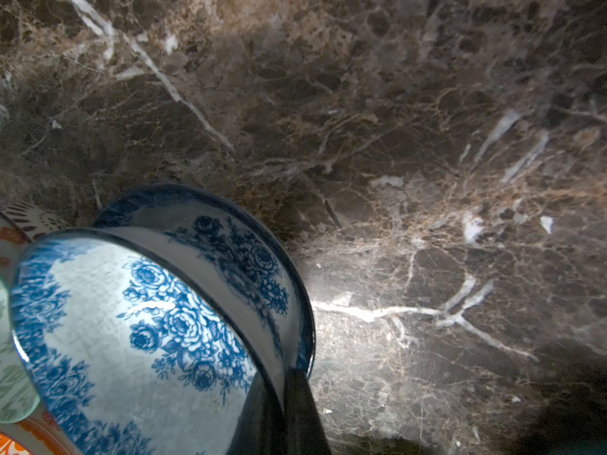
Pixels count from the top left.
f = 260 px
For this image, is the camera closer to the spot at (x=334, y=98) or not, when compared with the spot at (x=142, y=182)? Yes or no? Yes.
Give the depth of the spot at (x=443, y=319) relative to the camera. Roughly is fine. About 15 centimetres.
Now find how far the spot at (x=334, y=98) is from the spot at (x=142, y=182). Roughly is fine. About 13 centimetres.
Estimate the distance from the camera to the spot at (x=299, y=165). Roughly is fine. About 14 centimetres.
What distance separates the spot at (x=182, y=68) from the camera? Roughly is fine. About 14 centimetres.
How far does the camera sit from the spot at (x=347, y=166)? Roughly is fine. About 14 centimetres.
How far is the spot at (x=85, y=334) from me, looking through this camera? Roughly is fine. About 11 centimetres.
